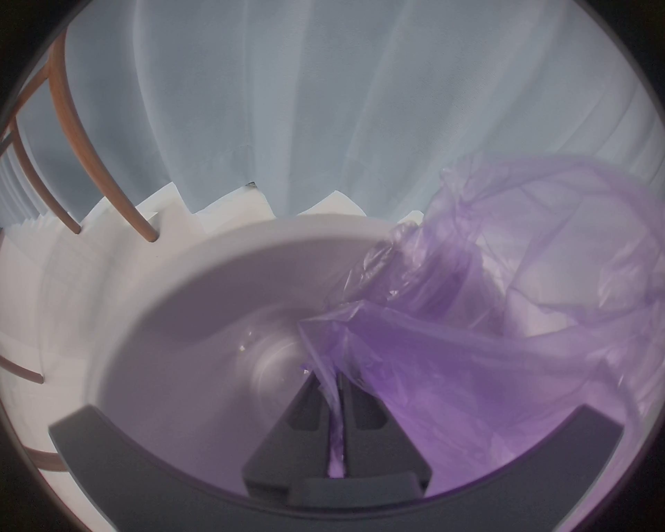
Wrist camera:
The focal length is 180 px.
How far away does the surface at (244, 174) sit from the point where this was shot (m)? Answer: 0.310 meters
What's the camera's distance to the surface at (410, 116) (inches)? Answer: 7.3 inches
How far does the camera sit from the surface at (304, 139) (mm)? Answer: 195 millimeters
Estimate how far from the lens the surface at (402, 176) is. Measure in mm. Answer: 248 millimeters
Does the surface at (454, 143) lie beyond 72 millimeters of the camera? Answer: Yes
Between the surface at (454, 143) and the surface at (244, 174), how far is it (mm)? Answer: 357 millimeters
